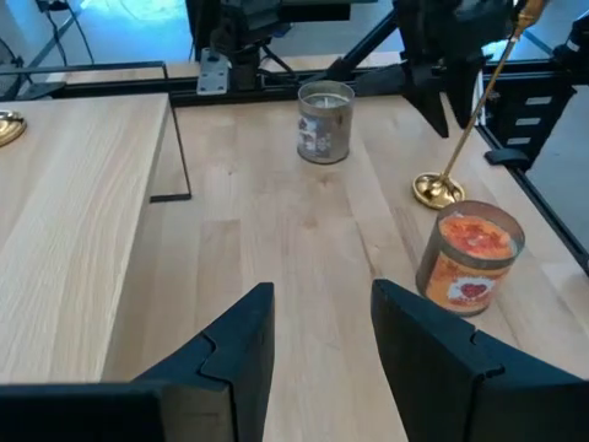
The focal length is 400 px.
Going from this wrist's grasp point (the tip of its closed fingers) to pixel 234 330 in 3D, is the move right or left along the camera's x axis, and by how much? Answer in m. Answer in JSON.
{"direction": "left", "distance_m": 0.018}

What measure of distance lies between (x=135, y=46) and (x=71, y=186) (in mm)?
2960

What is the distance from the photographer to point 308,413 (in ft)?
1.090

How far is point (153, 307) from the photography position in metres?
0.403

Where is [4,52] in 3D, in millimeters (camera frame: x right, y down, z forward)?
(-1567, -911, 2084)

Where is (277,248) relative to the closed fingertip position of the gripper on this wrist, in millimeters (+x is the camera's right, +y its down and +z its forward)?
(-27, 12, 352)

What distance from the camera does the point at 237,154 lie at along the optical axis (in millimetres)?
590

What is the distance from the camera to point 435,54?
1.350ft

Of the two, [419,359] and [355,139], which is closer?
[419,359]

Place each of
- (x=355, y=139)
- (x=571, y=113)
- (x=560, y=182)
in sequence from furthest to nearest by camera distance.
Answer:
1. (x=571, y=113)
2. (x=560, y=182)
3. (x=355, y=139)

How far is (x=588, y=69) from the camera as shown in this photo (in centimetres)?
74.2

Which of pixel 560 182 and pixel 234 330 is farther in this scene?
pixel 560 182

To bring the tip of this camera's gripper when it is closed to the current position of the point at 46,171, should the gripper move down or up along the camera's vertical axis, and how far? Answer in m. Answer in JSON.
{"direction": "up", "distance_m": 0.061}

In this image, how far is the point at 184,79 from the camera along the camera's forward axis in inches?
28.42

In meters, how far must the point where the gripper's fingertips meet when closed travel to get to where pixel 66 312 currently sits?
0.187

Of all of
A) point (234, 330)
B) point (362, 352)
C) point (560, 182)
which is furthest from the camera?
point (560, 182)

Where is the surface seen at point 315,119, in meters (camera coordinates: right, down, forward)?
(0.028, -0.134, 0.528)

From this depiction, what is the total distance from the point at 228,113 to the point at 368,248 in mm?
358

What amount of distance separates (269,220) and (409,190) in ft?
0.635

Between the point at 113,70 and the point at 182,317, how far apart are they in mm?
578

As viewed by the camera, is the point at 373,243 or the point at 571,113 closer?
the point at 373,243

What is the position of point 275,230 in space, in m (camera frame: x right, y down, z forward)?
(-0.024, 0.011, 0.482)

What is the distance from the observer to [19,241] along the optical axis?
0.266 metres

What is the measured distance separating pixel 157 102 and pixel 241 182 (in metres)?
0.172

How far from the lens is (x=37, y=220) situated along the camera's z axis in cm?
28.1

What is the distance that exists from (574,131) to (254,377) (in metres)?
2.804

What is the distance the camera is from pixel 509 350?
0.220 ft
